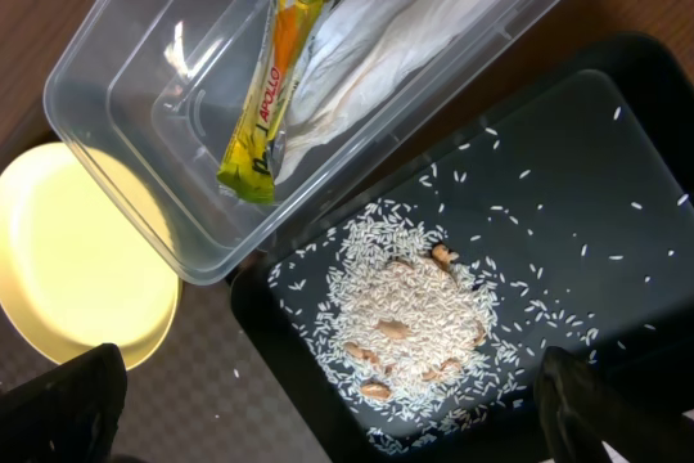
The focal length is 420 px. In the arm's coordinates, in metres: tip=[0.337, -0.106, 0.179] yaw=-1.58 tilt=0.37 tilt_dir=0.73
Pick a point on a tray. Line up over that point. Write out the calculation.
Tray: at (604, 129)
Where the gripper would land: (398, 239)
Offset right in the picture ~ 0.111 m
Offset up in the picture ~ 0.070 m
Picture right, in the arm's axes = (cos(yaw), sin(yaw)) = (cos(-1.58), sin(-1.58)) = (-0.009, -1.000)
Picture up, in the arm's axes = (-sin(yaw), cos(yaw)) = (1.000, -0.009)
Move = offset right * picture right + offset up * picture up = 0.111 * (-0.009, -1.000) + 0.070 * (1.000, -0.009) = (0.069, -0.112) m
Goal = tip + move = (0.337, -0.106) + (0.069, -0.112) = (0.406, -0.218) m
Distance to move = sqrt(0.069**2 + (-0.112)**2) = 0.132 m
Lined up already (within 0.02 m)? 0.132 >= 0.02, so no
